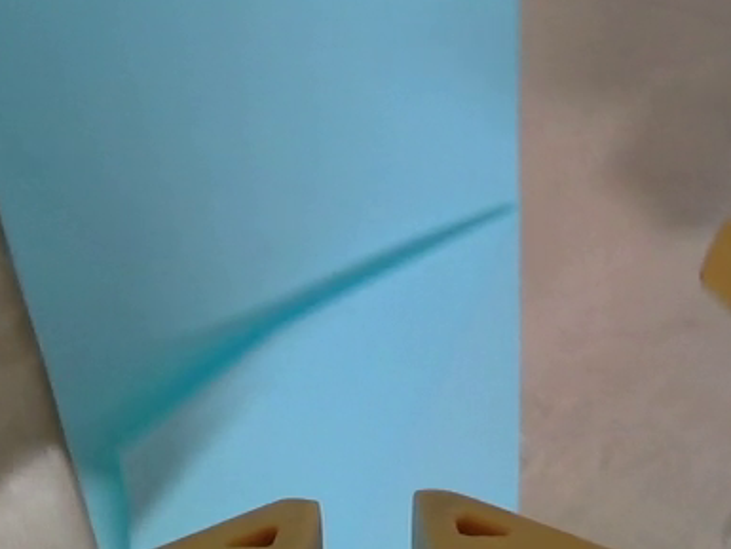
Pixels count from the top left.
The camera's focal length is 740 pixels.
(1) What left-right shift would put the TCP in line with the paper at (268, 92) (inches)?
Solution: left by 0.5 in
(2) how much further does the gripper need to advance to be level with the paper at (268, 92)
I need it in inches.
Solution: 1.5 in
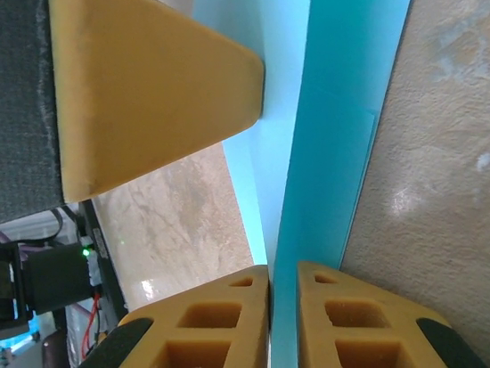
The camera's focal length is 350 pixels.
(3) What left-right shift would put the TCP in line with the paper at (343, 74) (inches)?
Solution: right by 0.5 in
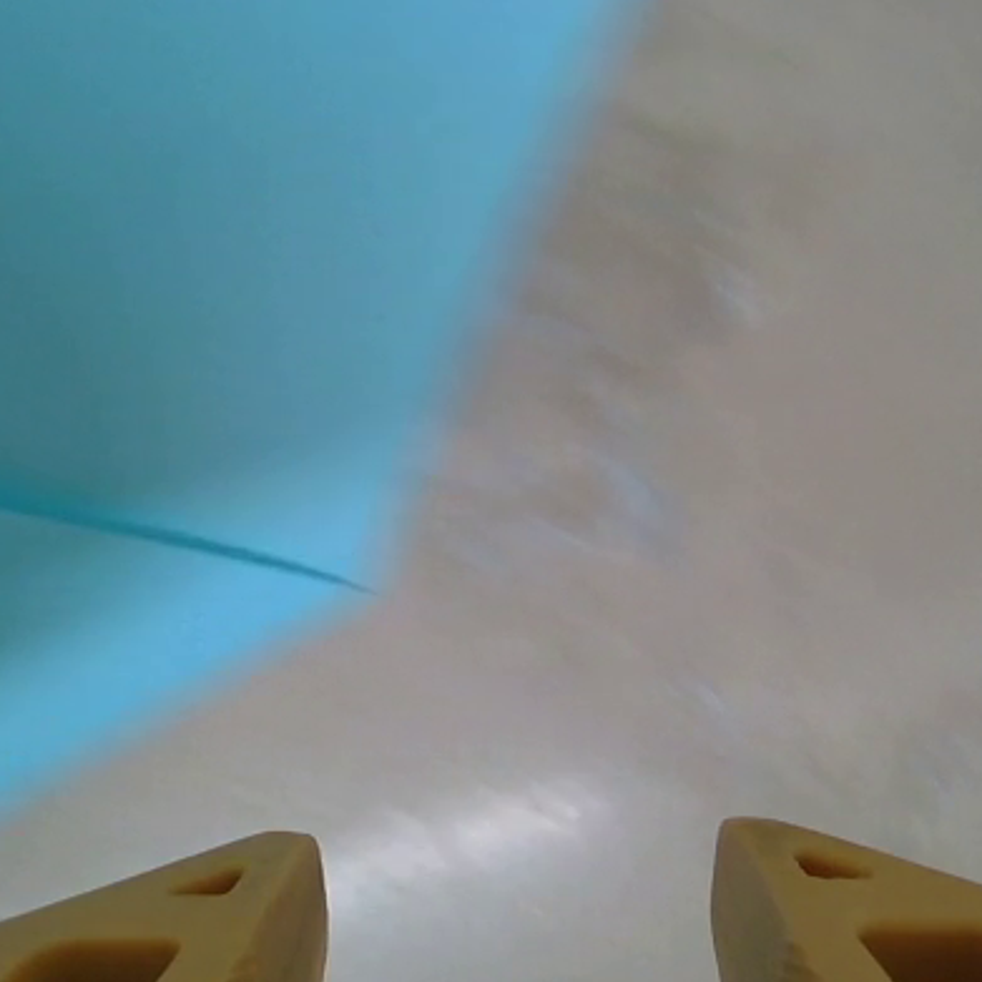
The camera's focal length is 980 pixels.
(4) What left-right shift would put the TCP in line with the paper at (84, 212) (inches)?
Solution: left by 2.2 in
